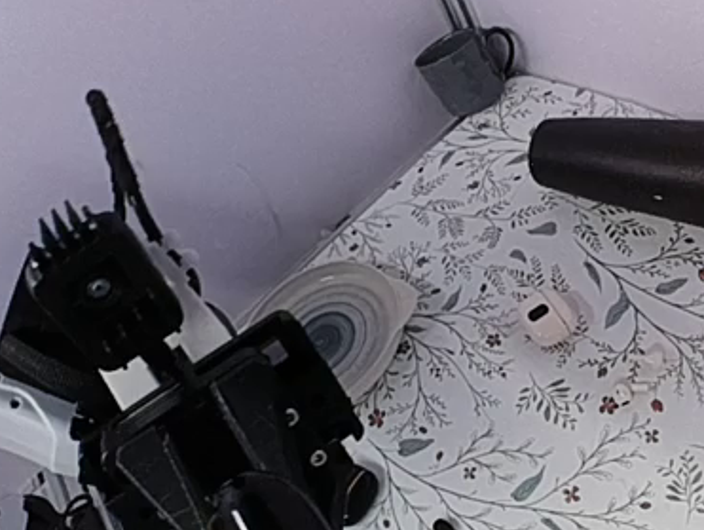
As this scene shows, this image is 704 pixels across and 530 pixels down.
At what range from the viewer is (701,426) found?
1.400ft

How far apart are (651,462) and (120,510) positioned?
0.376 m

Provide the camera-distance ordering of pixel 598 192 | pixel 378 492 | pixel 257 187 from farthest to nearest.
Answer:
1. pixel 257 187
2. pixel 598 192
3. pixel 378 492

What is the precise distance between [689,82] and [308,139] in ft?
1.463

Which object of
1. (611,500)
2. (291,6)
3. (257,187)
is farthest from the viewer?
(257,187)

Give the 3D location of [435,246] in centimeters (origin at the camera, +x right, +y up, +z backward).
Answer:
(8.8, 2.0, -68.1)

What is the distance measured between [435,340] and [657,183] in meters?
0.249

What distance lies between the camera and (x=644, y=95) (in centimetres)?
66.2

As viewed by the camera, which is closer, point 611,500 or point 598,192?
point 611,500

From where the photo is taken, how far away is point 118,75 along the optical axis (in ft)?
2.051

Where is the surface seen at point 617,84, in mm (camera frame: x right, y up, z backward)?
(305, 211, -686)

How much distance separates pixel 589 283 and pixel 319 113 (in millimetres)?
389

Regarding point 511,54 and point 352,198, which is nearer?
point 511,54

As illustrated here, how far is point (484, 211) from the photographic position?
68.2 centimetres

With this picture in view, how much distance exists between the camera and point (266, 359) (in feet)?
0.726

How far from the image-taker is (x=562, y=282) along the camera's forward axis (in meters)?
0.575

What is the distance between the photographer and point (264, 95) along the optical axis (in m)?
0.727

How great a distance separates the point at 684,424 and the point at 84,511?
1.965 feet

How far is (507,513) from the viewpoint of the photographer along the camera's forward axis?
45.7 cm

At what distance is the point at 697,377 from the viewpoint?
453mm

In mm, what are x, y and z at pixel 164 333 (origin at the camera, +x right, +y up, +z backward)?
(-61, -22, -205)

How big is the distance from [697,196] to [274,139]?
0.474 m
